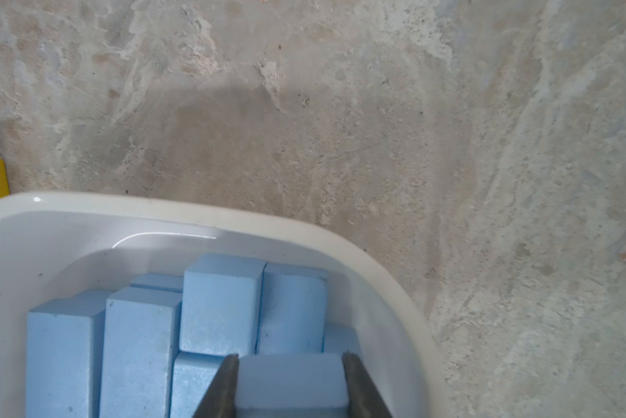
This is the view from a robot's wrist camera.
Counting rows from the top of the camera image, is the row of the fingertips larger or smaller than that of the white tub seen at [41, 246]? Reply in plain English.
The row number is larger for the fingertips.
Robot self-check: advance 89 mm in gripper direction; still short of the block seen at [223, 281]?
No.
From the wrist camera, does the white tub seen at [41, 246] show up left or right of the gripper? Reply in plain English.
Measured against the claw, the white tub seen at [41, 246] lies left.
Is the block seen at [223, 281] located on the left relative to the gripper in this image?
Yes.
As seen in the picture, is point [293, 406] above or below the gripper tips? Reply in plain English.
In the picture, point [293, 406] is below the gripper tips.
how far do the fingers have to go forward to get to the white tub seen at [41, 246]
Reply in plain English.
In the gripper's forward direction, the gap from the tips to the white tub seen at [41, 246] measures 4.1 cm.
